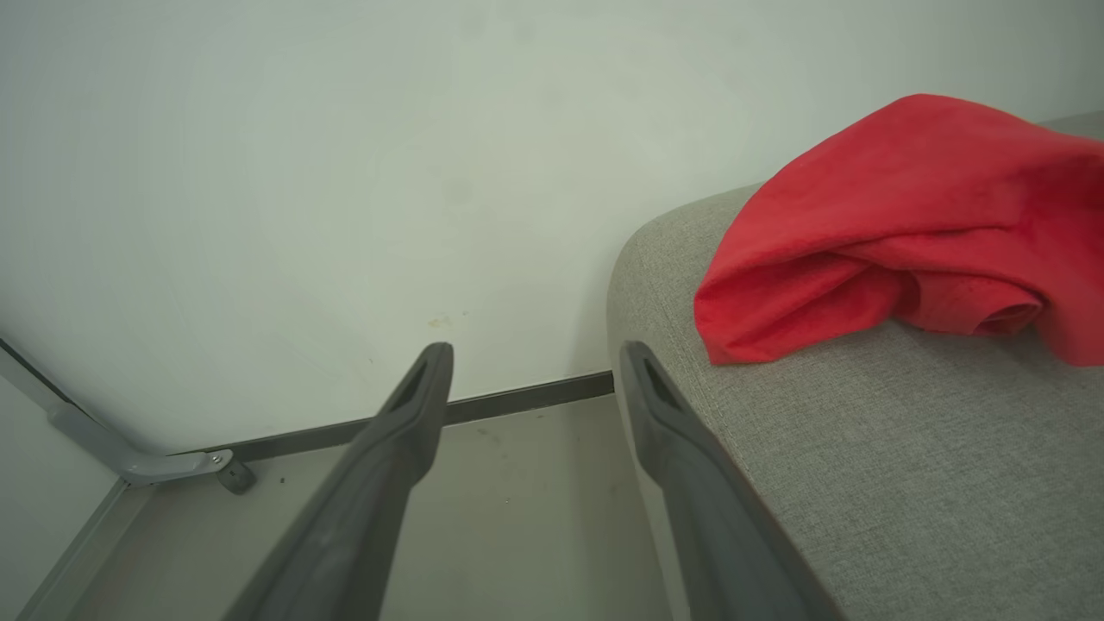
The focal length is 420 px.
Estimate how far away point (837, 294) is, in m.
0.211
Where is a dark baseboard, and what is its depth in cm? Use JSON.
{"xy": [576, 389], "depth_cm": 68.0}
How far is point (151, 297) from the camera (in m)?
0.550
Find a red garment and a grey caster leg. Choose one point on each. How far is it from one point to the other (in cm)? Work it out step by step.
Red garment: pixel (929, 222), depth ≈ 16.9 cm
Grey caster leg: pixel (143, 468), depth ≈ 68.0 cm
Difference in the image plane ≈ 89.2 cm
Depth difference = 68.0 - 16.9 = 51.1 cm
Total distance = √(difference in the image plane² + depth difference²) = √(89.2² + 51.1²) = 102.8 cm
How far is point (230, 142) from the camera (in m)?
0.438
